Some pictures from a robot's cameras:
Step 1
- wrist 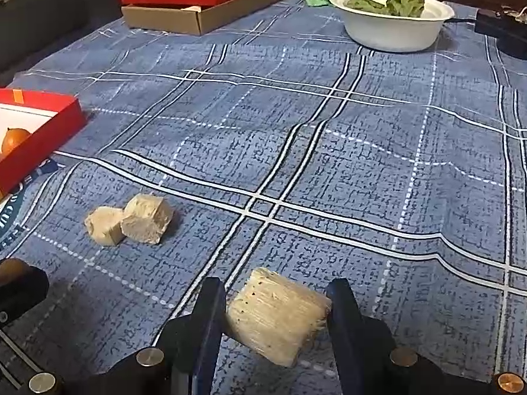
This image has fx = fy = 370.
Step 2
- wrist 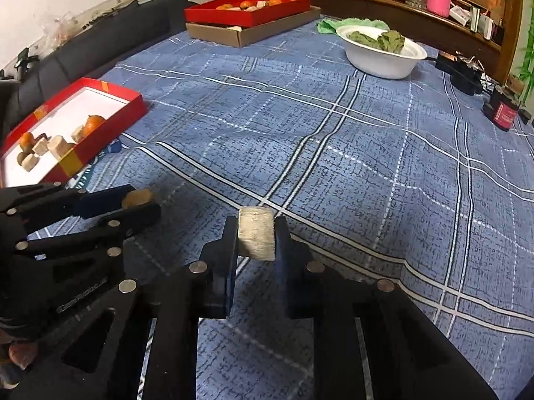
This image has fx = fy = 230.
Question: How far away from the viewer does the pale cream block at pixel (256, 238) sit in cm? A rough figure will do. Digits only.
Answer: 10

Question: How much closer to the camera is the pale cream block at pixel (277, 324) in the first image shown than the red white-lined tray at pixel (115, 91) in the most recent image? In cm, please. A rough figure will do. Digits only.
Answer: 21

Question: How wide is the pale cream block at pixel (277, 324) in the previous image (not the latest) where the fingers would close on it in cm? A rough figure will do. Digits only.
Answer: 3

